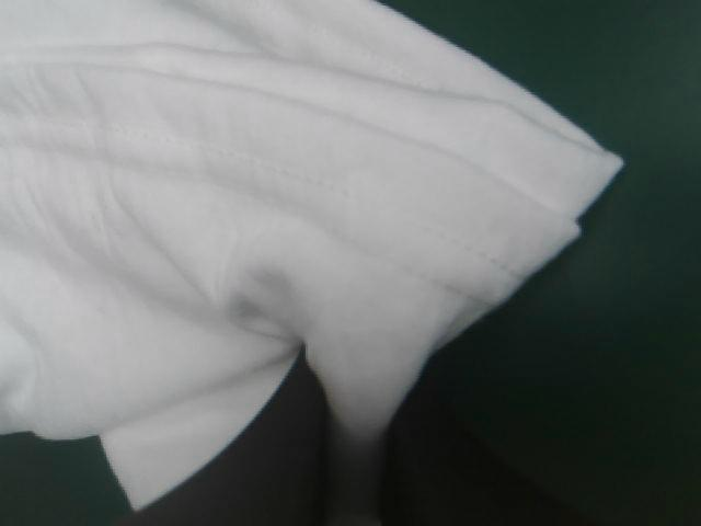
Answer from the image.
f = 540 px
the spot at (686, 214) depth	9.1 cm
d(the spot at (443, 110), the spot at (77, 72))	10.3 cm
farther of the spot at (312, 67) and the spot at (77, 72)	the spot at (77, 72)
the spot at (441, 151) distance from viewpoint	10.7 cm
farthest of the spot at (443, 110) and the spot at (682, 63)	the spot at (443, 110)
the spot at (232, 505) depth (from camera)	6.2 cm
measured distance the spot at (312, 67) to the spot at (686, 214)	7.9 cm
